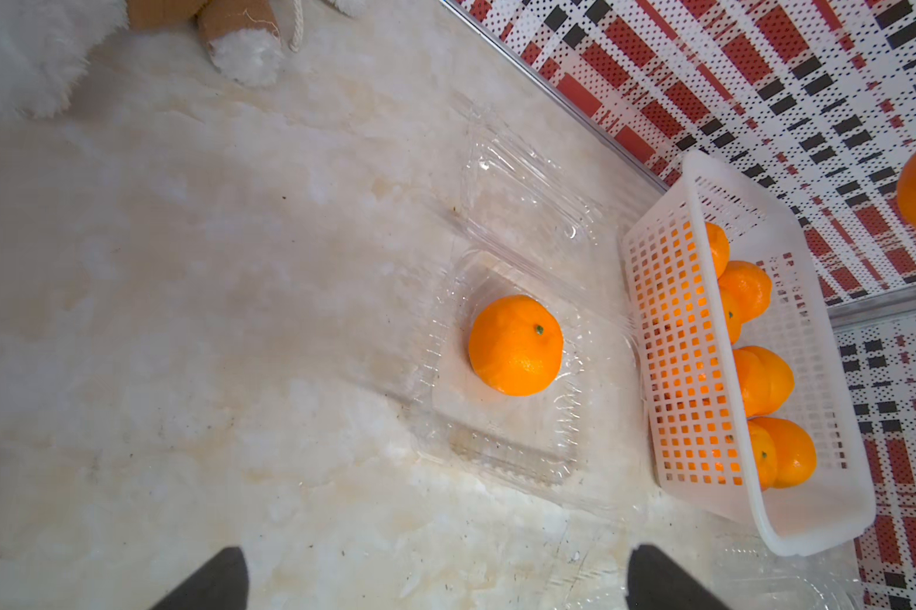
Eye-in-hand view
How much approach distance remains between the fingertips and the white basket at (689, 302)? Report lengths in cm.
I'd say 28.3 centimetres.

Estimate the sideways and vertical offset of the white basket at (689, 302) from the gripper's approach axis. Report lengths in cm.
It's 23.7 centimetres to the right and 4.4 centimetres down in the gripper's frame.

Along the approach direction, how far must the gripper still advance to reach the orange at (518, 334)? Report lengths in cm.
Estimated 19.2 centimetres.

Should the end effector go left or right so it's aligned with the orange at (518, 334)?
Right, that's it.

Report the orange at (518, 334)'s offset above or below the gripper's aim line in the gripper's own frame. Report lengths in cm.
The gripper's vertical error to the orange at (518, 334), expressed in its own frame, is 3.2 centimetres down.

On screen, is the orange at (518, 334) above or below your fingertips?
In the photo, the orange at (518, 334) is above the fingertips.

